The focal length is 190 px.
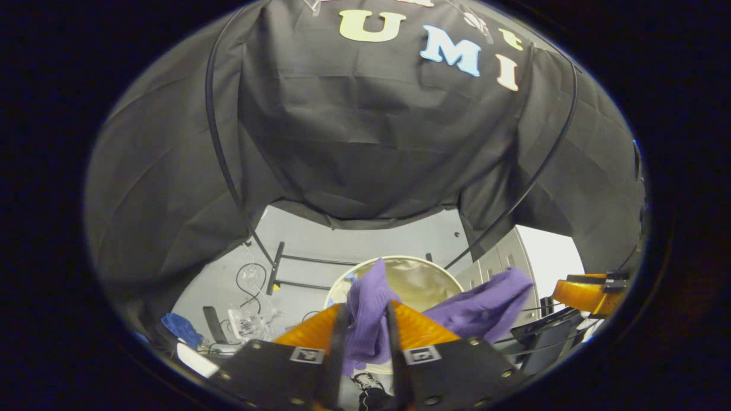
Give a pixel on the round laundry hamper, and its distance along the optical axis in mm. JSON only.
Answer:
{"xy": [423, 278], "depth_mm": 488}

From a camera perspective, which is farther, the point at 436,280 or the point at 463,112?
the point at 463,112

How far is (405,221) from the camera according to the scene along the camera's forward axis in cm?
114.7

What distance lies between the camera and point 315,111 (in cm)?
72.3

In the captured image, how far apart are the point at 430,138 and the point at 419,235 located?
2.089ft

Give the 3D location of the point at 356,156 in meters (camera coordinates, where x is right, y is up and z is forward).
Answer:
(-0.042, 0.268, 0.883)

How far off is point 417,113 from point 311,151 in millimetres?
543

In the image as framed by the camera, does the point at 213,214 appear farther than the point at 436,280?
Yes

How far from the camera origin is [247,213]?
876mm

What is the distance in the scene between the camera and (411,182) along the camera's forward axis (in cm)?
100.3

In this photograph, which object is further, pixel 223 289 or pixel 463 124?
pixel 463 124

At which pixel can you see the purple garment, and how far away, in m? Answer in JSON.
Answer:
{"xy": [370, 315], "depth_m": 0.118}

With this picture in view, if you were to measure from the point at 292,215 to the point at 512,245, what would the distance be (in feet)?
3.573

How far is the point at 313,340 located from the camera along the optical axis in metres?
0.074

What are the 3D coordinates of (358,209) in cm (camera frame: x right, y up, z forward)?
(-4.0, -2.8, 105.6)

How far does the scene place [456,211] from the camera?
1.307 metres

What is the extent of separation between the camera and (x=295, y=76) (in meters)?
0.601

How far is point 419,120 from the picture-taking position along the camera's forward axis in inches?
30.53

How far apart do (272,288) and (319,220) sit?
1.650ft
